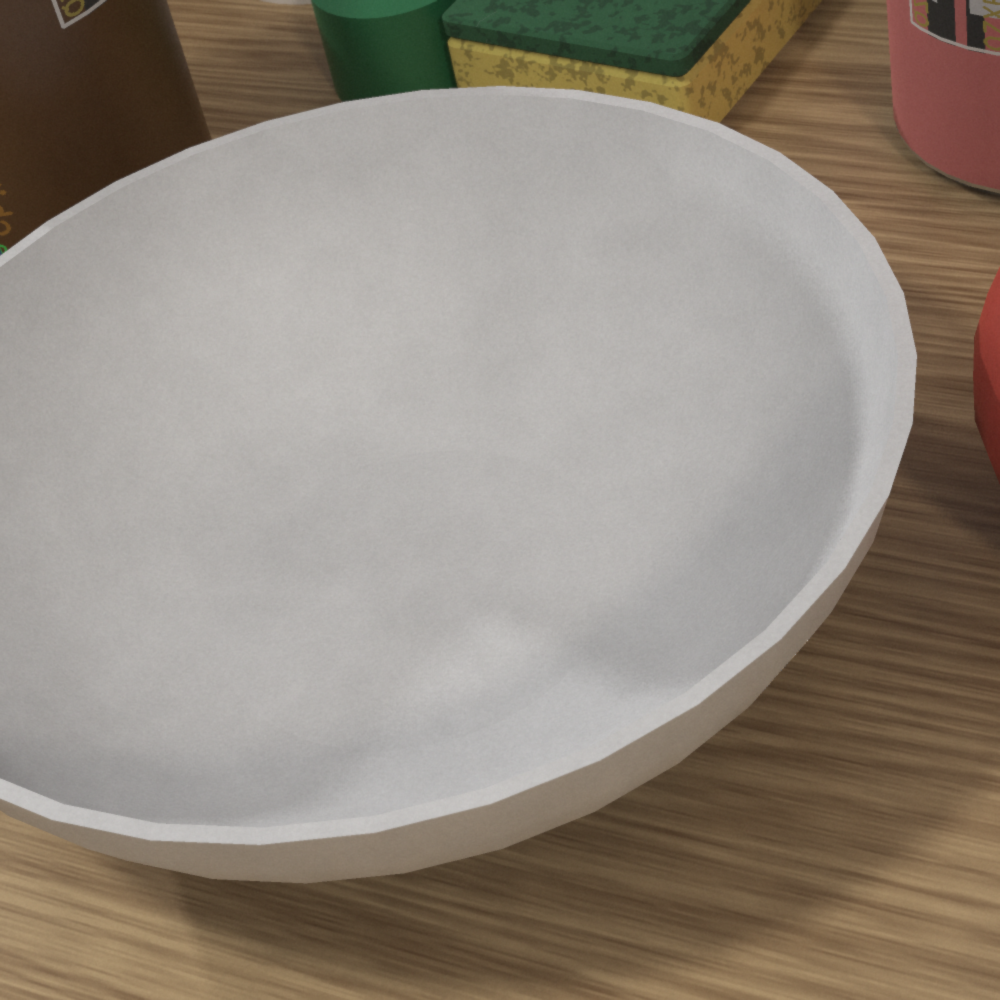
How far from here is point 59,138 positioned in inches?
17.48

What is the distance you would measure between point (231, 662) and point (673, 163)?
12.8cm

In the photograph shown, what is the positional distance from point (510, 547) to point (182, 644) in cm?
6.4

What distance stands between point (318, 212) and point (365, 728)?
0.393ft

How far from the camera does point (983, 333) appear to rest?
0.350 m

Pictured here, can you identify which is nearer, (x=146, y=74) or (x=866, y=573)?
(x=866, y=573)

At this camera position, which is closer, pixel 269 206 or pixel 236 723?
pixel 236 723

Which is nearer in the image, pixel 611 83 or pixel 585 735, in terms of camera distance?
pixel 585 735

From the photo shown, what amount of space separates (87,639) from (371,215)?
0.357 feet

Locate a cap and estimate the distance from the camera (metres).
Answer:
(385, 46), 0.508 metres

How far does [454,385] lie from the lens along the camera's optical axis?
1.414 ft

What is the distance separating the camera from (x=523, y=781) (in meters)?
0.294

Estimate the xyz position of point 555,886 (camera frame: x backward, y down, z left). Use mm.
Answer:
(-345, 63, -9)

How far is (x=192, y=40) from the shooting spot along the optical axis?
1.860 feet

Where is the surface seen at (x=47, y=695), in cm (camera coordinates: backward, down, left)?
(-37.4, 3.5, 8.0)

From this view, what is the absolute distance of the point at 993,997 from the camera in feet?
1.037

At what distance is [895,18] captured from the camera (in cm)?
44.8

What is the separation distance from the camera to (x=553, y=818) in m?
0.307
